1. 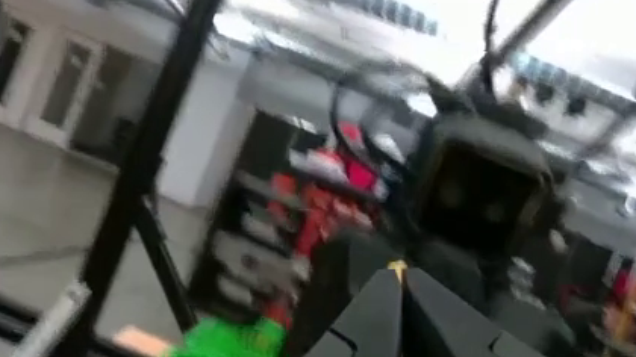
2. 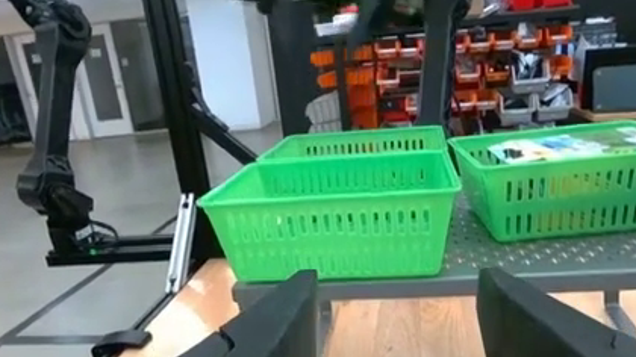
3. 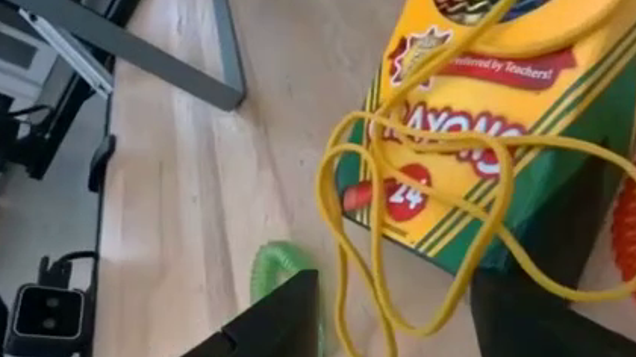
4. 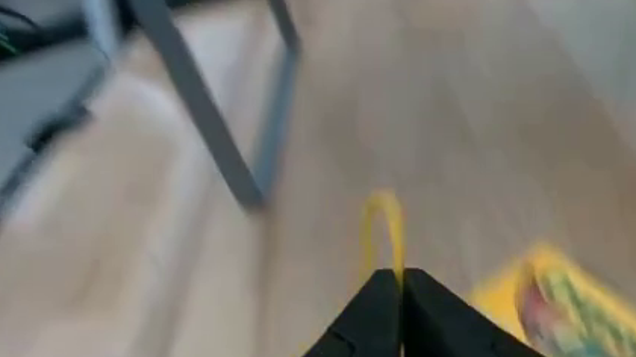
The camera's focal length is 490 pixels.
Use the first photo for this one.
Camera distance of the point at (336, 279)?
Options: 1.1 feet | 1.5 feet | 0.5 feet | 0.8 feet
0.5 feet
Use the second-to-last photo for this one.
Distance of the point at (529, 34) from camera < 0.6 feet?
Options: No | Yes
Yes
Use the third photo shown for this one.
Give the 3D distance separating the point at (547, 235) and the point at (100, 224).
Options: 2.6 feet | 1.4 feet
1.4 feet
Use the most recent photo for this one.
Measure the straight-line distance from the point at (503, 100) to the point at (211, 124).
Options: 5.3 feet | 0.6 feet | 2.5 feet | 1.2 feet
0.6 feet
